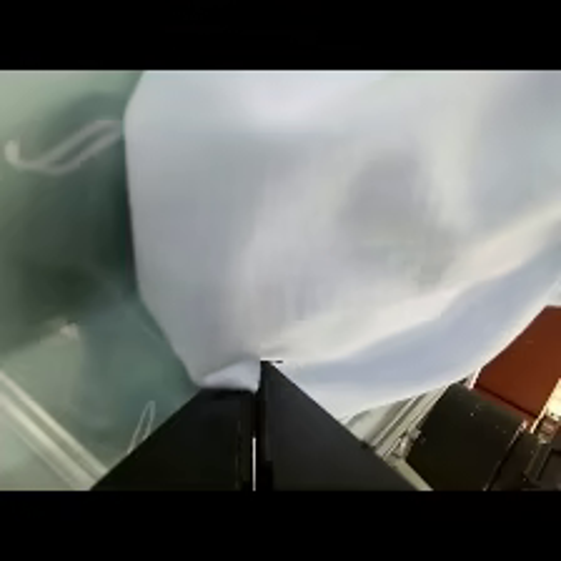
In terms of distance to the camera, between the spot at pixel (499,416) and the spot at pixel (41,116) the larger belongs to the spot at pixel (499,416).
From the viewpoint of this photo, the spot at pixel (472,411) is 50.1 cm away.
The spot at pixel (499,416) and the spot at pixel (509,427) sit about 1.3 cm from each other.
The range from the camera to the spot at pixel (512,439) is 47.0 cm.
